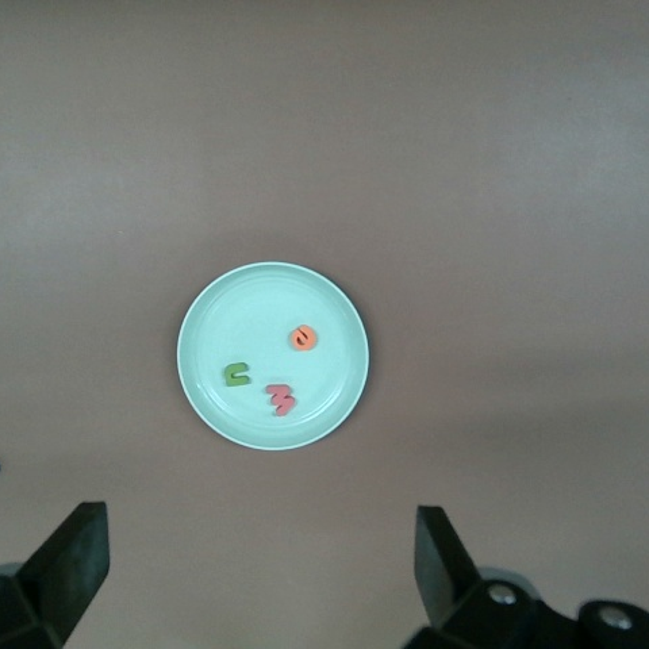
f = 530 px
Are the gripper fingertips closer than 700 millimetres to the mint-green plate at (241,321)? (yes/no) yes
